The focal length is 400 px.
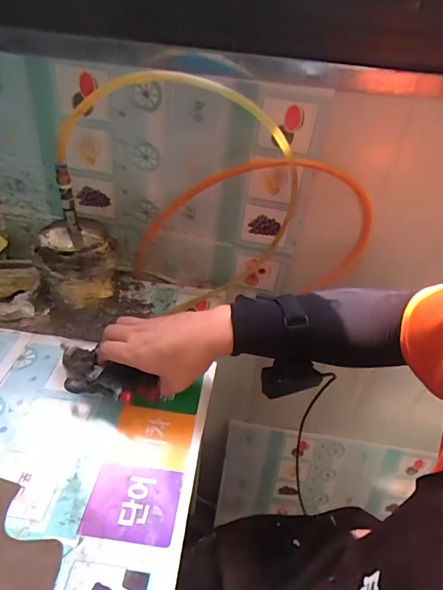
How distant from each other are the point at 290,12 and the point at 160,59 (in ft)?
0.527

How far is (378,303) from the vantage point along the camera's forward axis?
0.442 meters

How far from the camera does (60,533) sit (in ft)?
1.195

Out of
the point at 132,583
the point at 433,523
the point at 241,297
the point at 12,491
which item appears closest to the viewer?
the point at 433,523

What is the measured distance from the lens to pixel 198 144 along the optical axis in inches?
20.85

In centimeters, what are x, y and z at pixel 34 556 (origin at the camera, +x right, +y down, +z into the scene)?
(-16.2, 22.8, 34.9)

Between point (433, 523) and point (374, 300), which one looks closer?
point (433, 523)

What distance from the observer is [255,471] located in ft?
3.090

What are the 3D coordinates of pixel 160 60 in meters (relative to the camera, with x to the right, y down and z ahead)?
(-0.074, -0.282, 0.482)

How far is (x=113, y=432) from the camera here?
1.490 ft

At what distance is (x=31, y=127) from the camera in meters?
0.557

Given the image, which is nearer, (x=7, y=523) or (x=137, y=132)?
(x=7, y=523)

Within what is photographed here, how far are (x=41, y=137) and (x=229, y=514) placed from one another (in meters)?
0.913

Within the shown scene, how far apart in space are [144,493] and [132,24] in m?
0.652

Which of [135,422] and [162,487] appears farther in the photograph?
[135,422]

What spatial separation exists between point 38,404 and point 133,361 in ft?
0.440

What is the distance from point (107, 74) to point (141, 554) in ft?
1.754

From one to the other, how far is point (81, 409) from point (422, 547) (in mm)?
372

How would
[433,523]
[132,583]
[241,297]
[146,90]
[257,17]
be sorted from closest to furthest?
[433,523], [132,583], [257,17], [146,90], [241,297]

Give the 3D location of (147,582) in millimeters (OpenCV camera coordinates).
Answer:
(-63, 243, 339)

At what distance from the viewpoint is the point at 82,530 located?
36.7cm

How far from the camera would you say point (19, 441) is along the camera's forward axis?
17.06 inches

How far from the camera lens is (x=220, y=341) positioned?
42.6cm
